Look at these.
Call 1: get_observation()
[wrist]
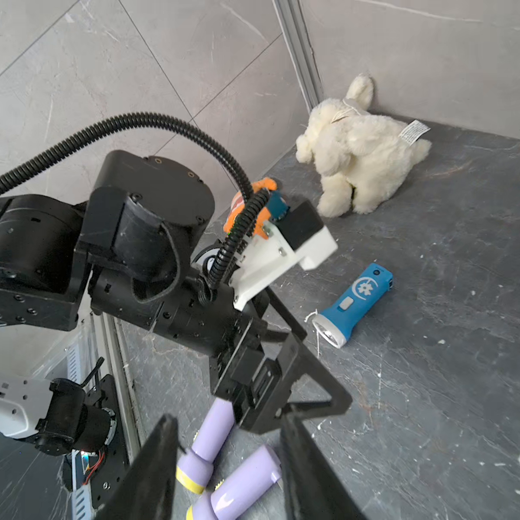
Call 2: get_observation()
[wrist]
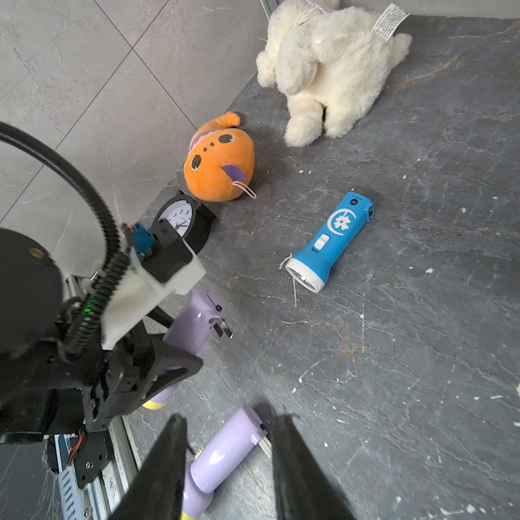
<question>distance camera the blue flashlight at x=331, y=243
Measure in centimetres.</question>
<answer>32.6 centimetres</answer>
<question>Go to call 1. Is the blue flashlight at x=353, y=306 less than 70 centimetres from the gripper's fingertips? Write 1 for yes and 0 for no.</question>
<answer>1</answer>
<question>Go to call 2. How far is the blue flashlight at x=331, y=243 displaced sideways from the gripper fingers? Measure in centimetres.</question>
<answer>Right: 10.8 centimetres</answer>
